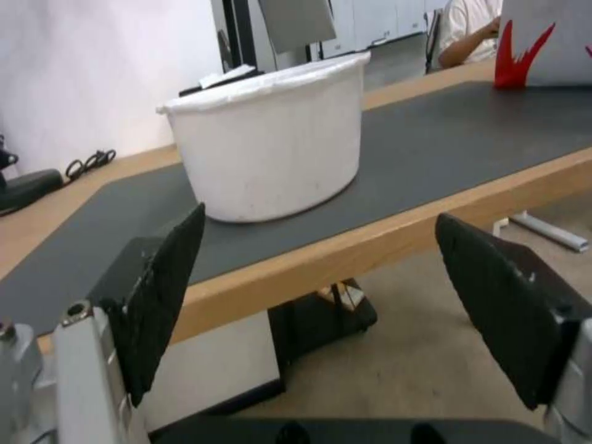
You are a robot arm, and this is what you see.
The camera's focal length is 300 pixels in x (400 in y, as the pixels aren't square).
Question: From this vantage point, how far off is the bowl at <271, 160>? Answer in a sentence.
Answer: The bowl at <271, 160> lies at roughly 26.9 cm from the camera.

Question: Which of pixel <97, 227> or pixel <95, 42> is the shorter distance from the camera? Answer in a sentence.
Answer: Of pixel <97, 227> and pixel <95, 42>, the camera is closer to pixel <97, 227>.

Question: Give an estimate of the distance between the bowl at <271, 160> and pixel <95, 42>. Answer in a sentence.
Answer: The direct distance between the bowl at <271, 160> and pixel <95, 42> works out to 71.2 cm.

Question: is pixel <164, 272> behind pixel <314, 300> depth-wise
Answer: no

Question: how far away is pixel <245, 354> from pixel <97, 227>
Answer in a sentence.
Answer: Pixel <245, 354> lies at a distance from pixel <97, 227> of about 76.9 cm.

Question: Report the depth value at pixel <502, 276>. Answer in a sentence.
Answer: Seen from the camera, pixel <502, 276> lies at a depth of 8.8 cm.

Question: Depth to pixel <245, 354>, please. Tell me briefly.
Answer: Looking through the camera, pixel <245, 354> is about 105.9 cm away.

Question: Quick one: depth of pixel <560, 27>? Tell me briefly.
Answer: The depth of pixel <560, 27> is 43.8 cm.

